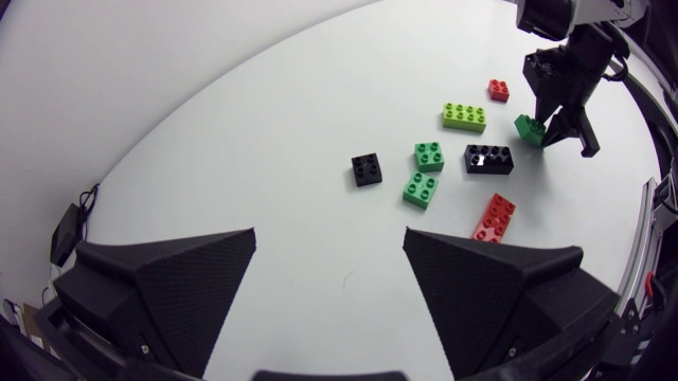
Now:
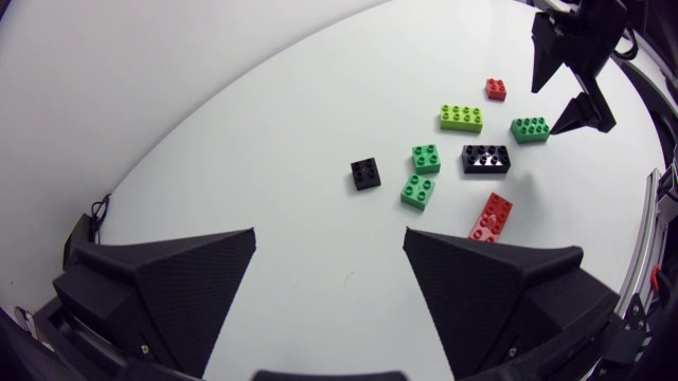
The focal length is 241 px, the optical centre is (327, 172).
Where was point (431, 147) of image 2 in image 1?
[435, 145]
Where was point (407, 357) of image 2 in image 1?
[406, 356]
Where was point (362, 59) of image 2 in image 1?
[363, 53]
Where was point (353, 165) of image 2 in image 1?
[354, 160]
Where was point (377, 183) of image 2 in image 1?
[379, 180]
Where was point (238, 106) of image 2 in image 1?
[234, 96]
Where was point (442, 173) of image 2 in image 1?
[445, 171]
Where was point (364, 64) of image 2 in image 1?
[366, 58]
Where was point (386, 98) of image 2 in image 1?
[387, 94]
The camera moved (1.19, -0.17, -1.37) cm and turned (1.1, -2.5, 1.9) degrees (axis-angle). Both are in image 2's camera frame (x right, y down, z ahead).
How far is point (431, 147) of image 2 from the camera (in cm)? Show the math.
Match in image 1: (435, 145)
Lens distortion: too large to triangulate
Depth ≈ 28.3 cm
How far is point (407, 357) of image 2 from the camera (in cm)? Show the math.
Match in image 1: (406, 356)
Lens distortion: too large to triangulate
Depth ≈ 18.3 cm
